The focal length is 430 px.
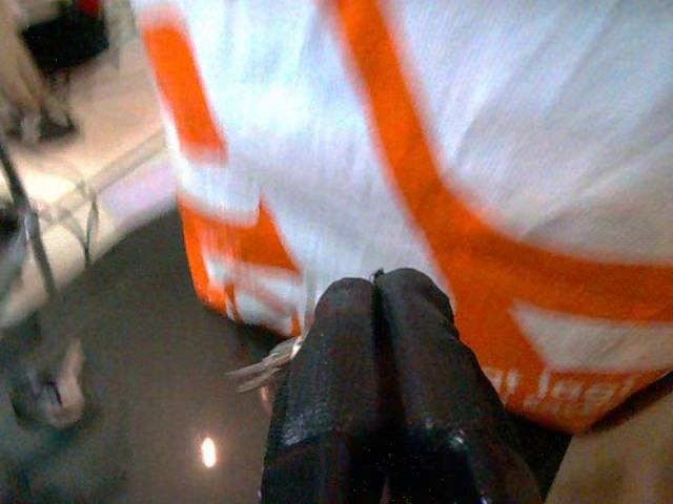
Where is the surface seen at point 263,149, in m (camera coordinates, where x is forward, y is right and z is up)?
(0.168, -0.029, 0.039)

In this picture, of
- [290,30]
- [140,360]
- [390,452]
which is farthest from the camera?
[140,360]

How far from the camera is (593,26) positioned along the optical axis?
0.093 meters

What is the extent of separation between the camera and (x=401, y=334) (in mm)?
71

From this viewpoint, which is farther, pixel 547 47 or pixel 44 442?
pixel 44 442

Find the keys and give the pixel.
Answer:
[264,368]

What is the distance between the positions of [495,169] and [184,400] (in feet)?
0.764

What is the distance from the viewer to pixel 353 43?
0.123 m

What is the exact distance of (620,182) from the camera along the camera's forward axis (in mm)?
115

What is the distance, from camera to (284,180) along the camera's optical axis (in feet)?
0.569

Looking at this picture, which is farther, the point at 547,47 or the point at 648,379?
the point at 648,379

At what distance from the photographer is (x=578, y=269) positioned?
142mm

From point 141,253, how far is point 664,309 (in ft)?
1.105

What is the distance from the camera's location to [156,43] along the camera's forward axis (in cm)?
17.2

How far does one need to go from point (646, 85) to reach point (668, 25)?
1.3 centimetres

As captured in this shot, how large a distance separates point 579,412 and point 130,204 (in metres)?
0.364

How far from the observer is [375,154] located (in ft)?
0.469

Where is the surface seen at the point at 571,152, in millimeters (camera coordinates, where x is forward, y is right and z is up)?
(114, 64, 26)
